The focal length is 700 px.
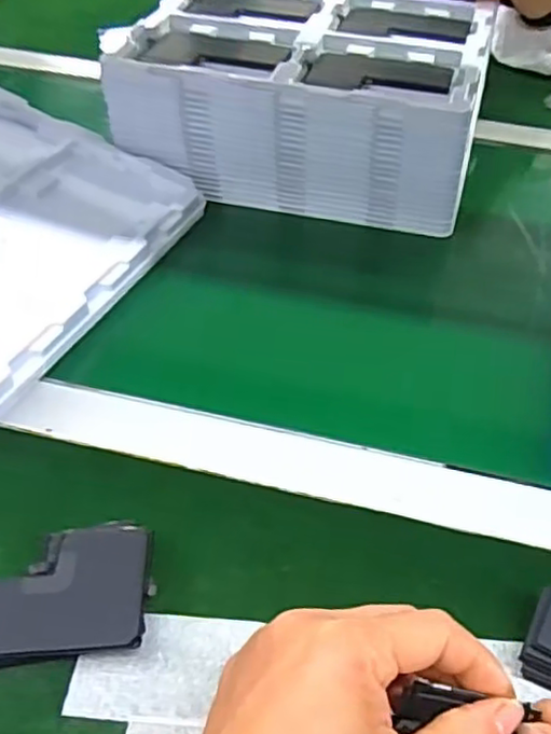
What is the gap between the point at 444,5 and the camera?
0.654 m

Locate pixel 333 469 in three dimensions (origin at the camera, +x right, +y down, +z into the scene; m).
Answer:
(0.033, 0.058, 0.394)

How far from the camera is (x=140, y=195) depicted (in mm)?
570

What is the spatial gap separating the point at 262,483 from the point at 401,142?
0.289 m

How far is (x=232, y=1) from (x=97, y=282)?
0.336m

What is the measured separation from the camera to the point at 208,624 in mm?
331

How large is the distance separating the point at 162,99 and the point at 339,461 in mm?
330

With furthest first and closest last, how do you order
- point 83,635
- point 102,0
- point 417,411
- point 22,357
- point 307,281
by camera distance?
point 102,0
point 307,281
point 417,411
point 22,357
point 83,635

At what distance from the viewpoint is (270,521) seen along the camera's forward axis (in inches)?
14.64

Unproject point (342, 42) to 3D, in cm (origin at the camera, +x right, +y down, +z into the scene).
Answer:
(5.6, -26.4, 60.0)

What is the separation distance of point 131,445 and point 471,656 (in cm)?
24.4

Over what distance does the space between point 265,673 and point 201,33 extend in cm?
55.6

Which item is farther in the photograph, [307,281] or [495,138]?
[495,138]

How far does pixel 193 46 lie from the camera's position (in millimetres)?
618

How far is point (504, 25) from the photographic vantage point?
2.673 feet

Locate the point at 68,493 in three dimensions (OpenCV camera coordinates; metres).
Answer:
(-0.113, 0.070, 0.395)

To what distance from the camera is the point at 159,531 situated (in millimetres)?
372

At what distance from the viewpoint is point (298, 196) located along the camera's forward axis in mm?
592

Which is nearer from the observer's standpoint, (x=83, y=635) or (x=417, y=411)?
(x=83, y=635)

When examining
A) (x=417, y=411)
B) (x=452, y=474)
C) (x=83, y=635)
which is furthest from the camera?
(x=417, y=411)

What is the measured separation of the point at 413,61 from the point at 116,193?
0.258 meters

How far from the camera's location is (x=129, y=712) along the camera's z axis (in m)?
0.301

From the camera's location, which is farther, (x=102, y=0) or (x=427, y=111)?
(x=102, y=0)
